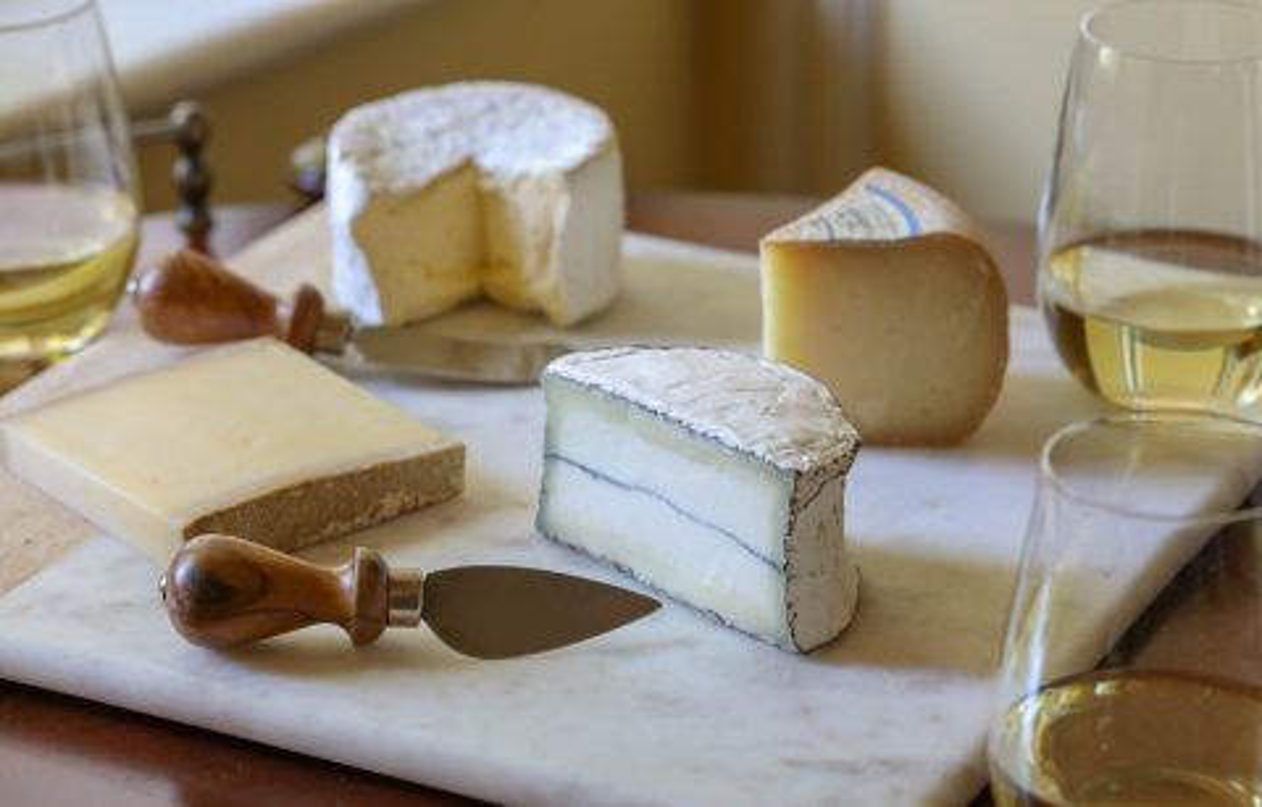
the wedge of soft cheese at pixel 705,484 real-world length: 10 cm
the wooden handled utensil at pixel 382,600 measured length: 13 cm
the wedge of soft cheese at pixel 705,484 depth value: 93 cm
est. distance the wedge of soft cheese at pixel 705,484 to the wooden handled utensil at pixel 382,600: 9 cm
